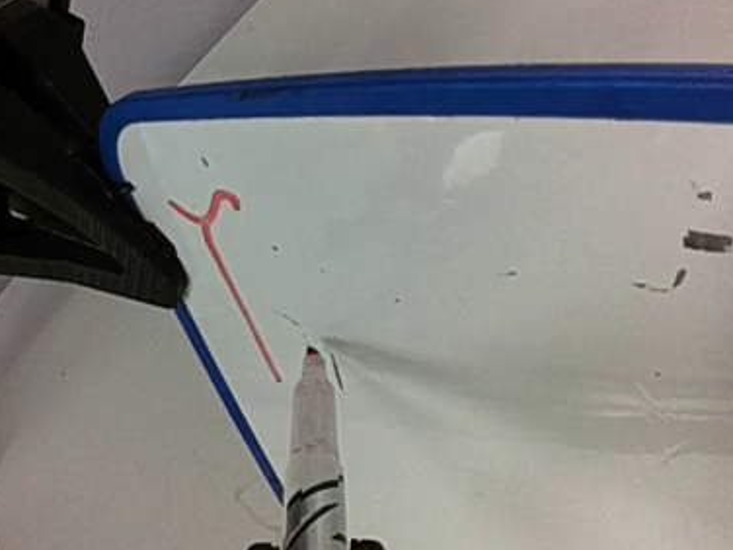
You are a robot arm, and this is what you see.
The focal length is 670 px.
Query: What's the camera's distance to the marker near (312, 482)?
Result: I'd say 10.8 cm.
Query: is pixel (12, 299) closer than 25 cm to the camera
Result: No
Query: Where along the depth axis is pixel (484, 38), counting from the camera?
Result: Estimated at 41.3 cm.
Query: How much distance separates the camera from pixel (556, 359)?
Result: Around 10.8 cm.
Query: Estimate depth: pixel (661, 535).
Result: 11.9 cm from the camera.
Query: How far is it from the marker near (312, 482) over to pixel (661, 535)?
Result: 7.1 cm
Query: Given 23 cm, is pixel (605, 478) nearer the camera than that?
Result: Yes
